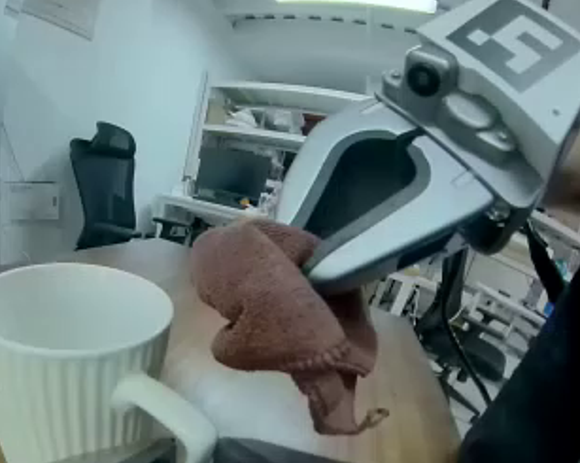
Input: Find the real distance, not the image one, between pixel (x=44, y=142) and pixel (x=199, y=445). Round it.
Output: About 59 inches
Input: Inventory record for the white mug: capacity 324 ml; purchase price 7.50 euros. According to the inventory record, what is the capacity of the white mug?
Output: The recorded capacity of the white mug is 324 ml.
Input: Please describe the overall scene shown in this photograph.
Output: A grey and silver gripper holds a reddish-brown cloth over a wooden-looking table, with a ribbed white mug in the left foreground. Behind the table, a black office chair stands near a white wall, and a desk with a dark monitor and shelving is visible. The setting resembles an office or a laboratory.
Input: Give me the depth of the cloth located at (x=276, y=303). Round it.
Output: About 4 inches
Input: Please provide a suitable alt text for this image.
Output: A robotic gripper holds a brown cloth above a table beside a white ribbed mug in an office-like room.
Input: Between pixel (x=409, y=74) and the cloth located at (x=276, y=303), what's the distance? Round it.
Output: About 5 inches
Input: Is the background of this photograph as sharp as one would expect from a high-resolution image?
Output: No, it is somewhat soft.
